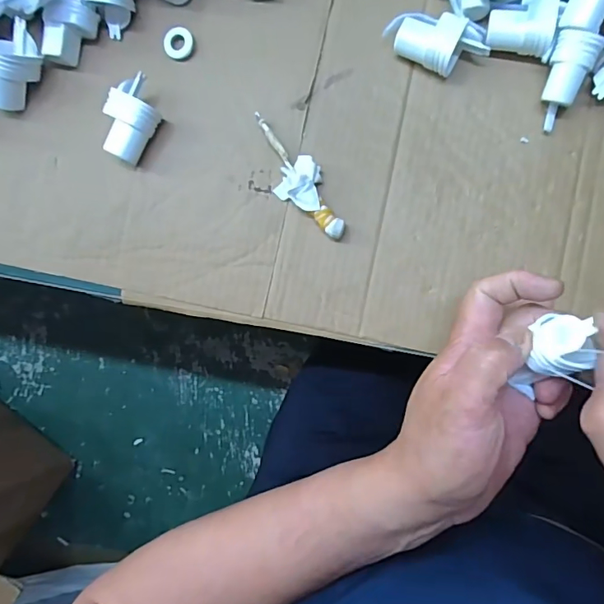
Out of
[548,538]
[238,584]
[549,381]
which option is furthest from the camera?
[548,538]

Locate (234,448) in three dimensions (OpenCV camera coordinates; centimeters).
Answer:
(-15.4, 33.4, 108.6)

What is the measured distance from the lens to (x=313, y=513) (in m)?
0.281

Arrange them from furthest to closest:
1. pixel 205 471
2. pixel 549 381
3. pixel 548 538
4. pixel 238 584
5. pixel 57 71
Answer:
1. pixel 205 471
2. pixel 57 71
3. pixel 548 538
4. pixel 238 584
5. pixel 549 381

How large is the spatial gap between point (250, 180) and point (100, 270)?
0.132m

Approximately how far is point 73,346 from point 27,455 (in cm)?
25.6

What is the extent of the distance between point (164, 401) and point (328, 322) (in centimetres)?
86.2

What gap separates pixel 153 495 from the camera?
1.098m

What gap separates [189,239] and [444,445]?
230 millimetres

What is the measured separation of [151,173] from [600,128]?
1.086ft

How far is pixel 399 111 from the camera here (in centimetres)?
34.6

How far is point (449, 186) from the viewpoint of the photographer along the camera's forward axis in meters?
0.338

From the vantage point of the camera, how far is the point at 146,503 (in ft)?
3.610

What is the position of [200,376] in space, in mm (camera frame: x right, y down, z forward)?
(-233, 171, 1099)

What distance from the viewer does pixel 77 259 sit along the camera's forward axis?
36.9cm

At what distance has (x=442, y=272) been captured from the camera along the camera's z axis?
13.16 inches

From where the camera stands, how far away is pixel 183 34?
1.180ft

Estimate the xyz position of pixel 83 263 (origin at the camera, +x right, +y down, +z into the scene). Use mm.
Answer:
(-166, -29, 367)

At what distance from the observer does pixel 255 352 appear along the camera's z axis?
109.0 cm

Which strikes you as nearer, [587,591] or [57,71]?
[587,591]

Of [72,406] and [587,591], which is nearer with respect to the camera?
[587,591]

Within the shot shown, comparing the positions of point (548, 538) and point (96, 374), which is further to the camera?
point (96, 374)

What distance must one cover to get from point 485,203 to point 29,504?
120.3 cm
